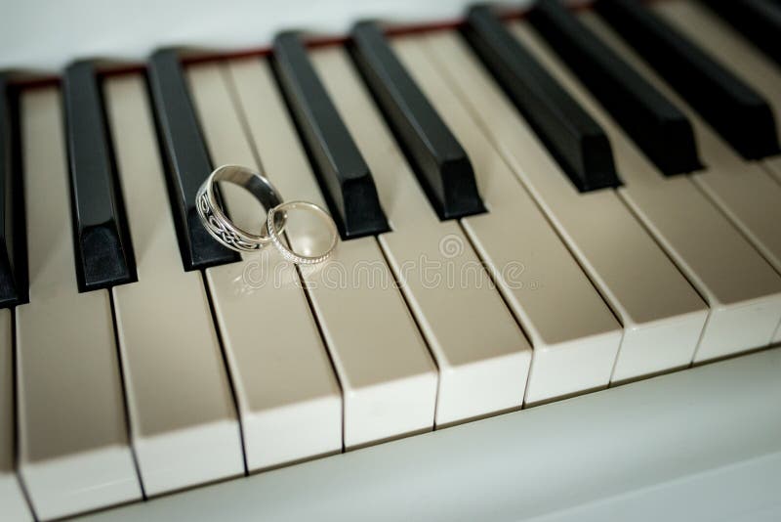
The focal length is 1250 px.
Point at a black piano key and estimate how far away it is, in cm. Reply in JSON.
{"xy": [94, 187], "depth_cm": 34.6}
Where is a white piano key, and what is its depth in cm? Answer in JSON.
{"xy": [166, 324], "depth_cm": 32.3}
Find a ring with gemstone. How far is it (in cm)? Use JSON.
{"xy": [284, 247], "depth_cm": 34.2}
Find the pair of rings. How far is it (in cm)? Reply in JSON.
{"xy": [271, 219], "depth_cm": 34.7}
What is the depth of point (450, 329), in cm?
32.3
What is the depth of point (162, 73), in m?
0.389
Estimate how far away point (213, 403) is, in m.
0.306
